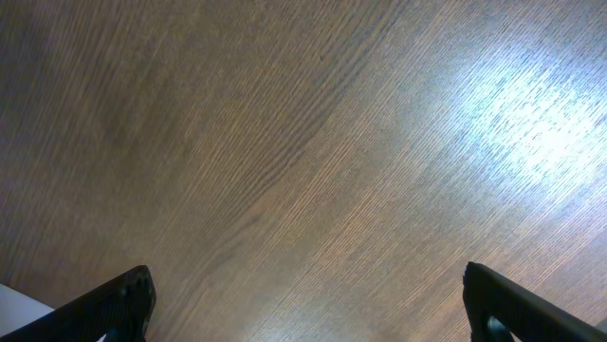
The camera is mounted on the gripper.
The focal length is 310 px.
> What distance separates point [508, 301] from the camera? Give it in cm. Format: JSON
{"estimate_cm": 7.4}
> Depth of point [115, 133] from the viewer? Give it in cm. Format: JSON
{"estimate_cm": 27.5}
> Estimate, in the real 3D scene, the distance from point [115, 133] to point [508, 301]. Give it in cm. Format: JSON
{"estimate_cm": 30.3}
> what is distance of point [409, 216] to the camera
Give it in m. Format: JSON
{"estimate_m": 0.297}
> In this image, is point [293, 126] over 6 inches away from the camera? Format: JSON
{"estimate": true}
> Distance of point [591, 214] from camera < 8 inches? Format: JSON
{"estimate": false}
